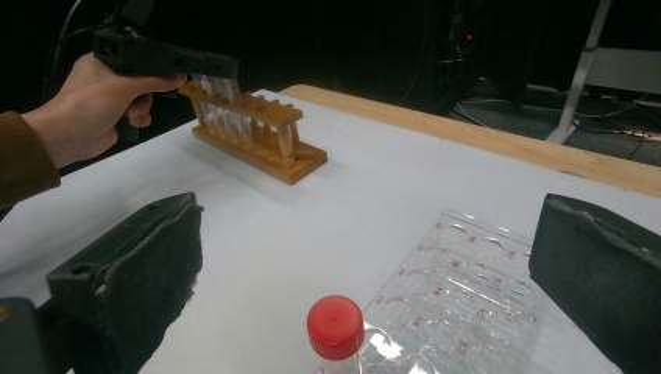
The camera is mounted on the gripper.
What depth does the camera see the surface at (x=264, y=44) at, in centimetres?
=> 142.6 cm.
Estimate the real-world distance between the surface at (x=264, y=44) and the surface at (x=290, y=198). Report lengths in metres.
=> About 1.225 m.
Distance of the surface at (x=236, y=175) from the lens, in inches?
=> The camera is 17.5 in from the surface at (x=236, y=175).
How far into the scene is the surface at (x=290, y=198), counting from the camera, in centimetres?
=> I'd estimate 39.1 cm.
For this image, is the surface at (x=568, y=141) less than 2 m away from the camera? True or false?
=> true
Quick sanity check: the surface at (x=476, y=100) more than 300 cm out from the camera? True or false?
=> false
